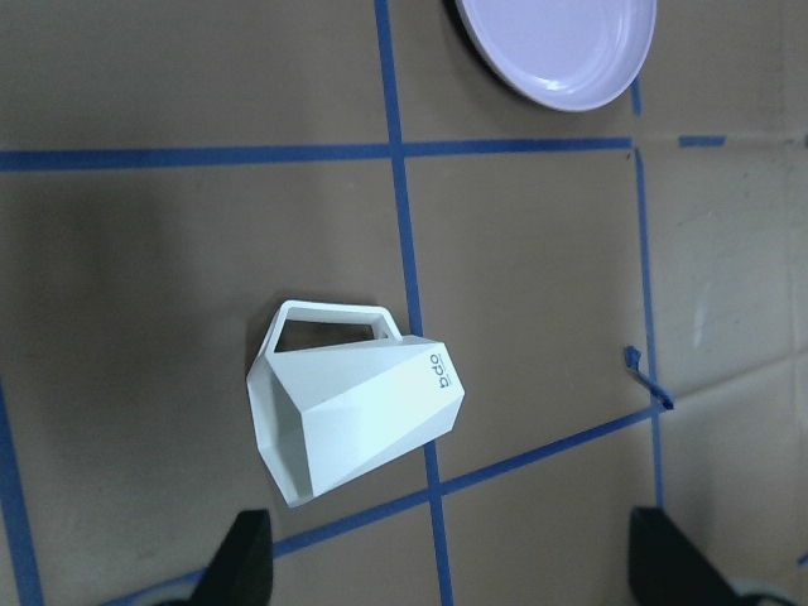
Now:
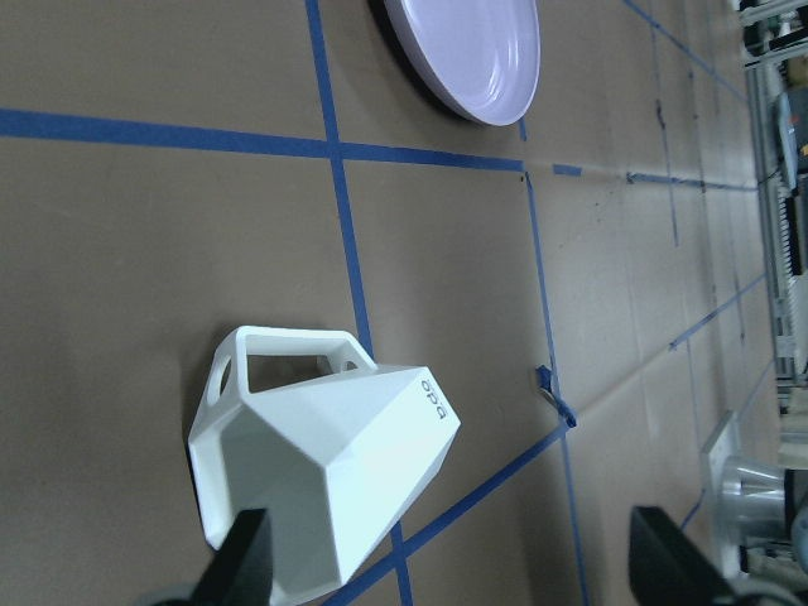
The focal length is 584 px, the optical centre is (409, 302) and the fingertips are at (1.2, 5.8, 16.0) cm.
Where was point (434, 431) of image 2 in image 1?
[431, 397]
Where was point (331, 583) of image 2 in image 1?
[310, 495]
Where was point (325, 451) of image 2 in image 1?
[306, 402]
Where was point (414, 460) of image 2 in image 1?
[402, 418]
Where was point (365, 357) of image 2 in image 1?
[394, 330]
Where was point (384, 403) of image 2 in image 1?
[381, 370]
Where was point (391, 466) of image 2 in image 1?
[373, 420]
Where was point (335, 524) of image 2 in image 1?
[308, 455]
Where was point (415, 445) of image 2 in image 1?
[405, 406]
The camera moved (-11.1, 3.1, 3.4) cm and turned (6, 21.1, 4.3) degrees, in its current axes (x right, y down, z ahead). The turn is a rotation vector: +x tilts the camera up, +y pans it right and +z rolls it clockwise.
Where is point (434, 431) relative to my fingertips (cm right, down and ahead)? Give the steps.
Same point in image 1: (431, 397)
Lens distortion: small
Corrected for the turn = (431, 397) rotated by (-6, -21.1, -4.3) degrees = (217, 475)
Parallax in x = 217 - 434 = -217 px
Pixels from centre = 217 - 409 = -192 px
Depth = (focal length × move right - pixels from centre × move ahead) / parallax = (584 × (-11.1) - (-192) × 3.4) / (-217) = (-6482.4 - (-652.8)) / (-217) = -5829.6 / (-217) = 26.9 cm
Right of the camera = (x - centre x) × depth / focal length = (434 - 409) × 26.9 / 584 = 1.2 cm
Down from the camera = (y - centre y) × depth / focal length = (431 - 302) × 26.9 / 584 = 5.9 cm
From the fingertips = (right, down, depth) - fingertips = (1.2, 5.9, 26.9) - (1.2, 5.8, 16.0) = (0.0, 0.1, 10.9) cm
Would closing now pinch that exact spot? no
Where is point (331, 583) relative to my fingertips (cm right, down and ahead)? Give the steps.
Same point in image 1: (310, 495)
Lens distortion: small
Corrected for the turn = (310, 495) rotated by (-6, -21.1, -4.3) degrees = (72, 618)
Parallax in x = 72 - 331 = -259 px
Pixels from centre = 72 - 409 = -337 px
Depth = (focal length × move right - pixels from centre × move ahead) / parallax = (584 × (-11.1) - (-337) × 3.4) / (-259) = (-6482.4 - (-1145.8)) / (-259) = -5336.6 / (-259) = 20.6 cm
Right of the camera = (x - centre x) × depth / focal length = (331 - 409) × 20.6 / 584 = -2.8 cm
Down from the camera = (y - centre y) × depth / focal length = (583 - 302) × 20.6 / 584 = 9.9 cm
From the fingertips = (right, down, depth) - fingertips = (-2.8, 9.9, 20.6) - (1.2, 5.8, 16.0) = (-4.0, 4.1, 4.6) cm
Would closing now pinch that exact spot? no
